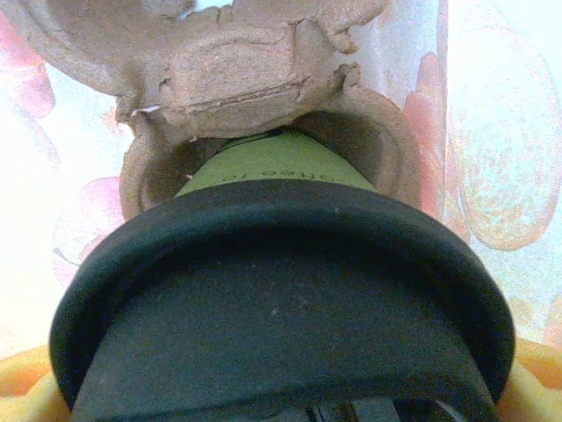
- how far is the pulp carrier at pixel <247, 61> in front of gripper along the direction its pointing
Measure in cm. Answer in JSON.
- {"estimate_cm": 4.9}
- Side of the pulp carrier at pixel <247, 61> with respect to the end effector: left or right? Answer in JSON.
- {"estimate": "left"}
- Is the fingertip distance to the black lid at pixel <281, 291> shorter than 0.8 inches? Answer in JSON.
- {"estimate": false}
